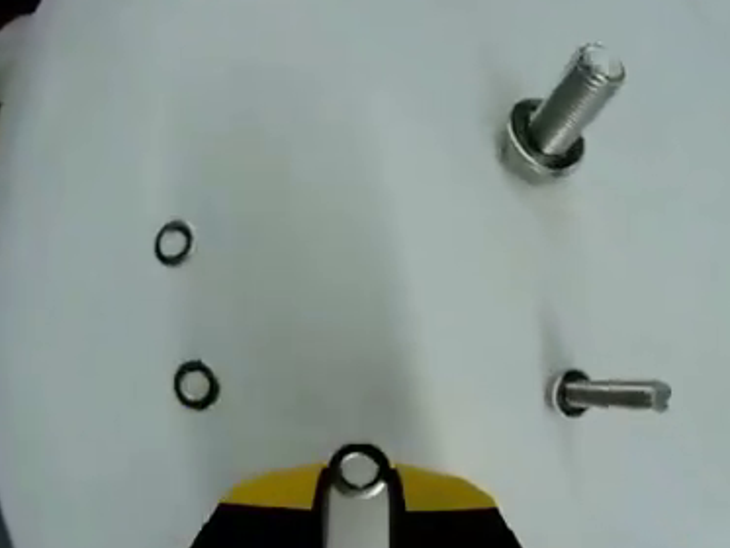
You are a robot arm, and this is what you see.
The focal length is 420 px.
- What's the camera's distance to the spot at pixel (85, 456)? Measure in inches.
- It's about 5.2 inches away.
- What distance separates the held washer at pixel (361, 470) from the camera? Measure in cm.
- The depth is 12.3 centimetres.
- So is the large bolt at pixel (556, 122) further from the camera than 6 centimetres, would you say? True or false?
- True.
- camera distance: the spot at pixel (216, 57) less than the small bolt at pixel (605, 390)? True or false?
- False.
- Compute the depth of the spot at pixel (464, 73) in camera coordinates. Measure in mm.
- Close to 178 millimetres.
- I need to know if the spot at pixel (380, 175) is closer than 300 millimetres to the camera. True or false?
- True.
